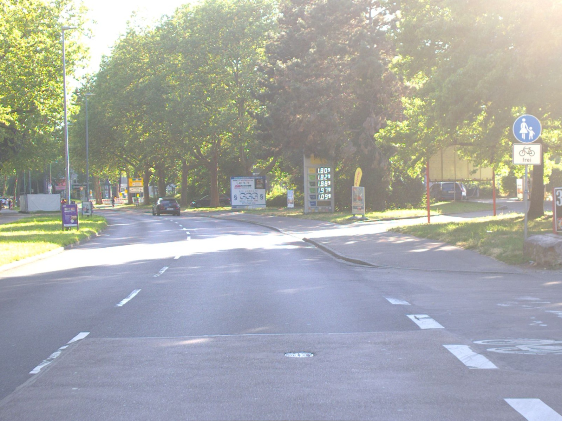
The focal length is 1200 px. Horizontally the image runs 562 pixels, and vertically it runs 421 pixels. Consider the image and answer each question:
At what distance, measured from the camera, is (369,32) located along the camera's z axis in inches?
2523

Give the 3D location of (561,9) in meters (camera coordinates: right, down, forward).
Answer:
(7.10, -5.06, 30.43)

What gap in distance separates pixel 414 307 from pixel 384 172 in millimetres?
49507

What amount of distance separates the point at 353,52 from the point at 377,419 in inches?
2208

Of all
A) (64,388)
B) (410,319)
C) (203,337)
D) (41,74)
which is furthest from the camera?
(41,74)

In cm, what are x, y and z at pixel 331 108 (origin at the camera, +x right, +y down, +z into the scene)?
(297, -592, 7043)

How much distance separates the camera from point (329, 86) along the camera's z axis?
206ft

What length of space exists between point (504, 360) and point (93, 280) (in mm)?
12698

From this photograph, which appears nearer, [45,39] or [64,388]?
[64,388]

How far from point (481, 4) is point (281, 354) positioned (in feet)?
69.6

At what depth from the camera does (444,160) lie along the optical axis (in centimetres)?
4519

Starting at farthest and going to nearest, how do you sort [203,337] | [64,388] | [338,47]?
[338,47] > [203,337] > [64,388]

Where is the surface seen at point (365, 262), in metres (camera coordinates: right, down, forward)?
(1.80, 1.09, 25.64)

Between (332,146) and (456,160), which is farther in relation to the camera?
(332,146)

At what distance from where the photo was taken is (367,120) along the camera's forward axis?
6545 cm

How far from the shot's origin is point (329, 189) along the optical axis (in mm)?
71610

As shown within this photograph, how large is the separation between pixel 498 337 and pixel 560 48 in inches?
700

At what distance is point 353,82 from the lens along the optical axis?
62.5 m

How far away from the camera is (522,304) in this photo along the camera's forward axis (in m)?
16.3

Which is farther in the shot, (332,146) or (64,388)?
(332,146)

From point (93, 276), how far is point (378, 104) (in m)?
43.7

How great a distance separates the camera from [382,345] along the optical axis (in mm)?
11878

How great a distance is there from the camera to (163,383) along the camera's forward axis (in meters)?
9.61
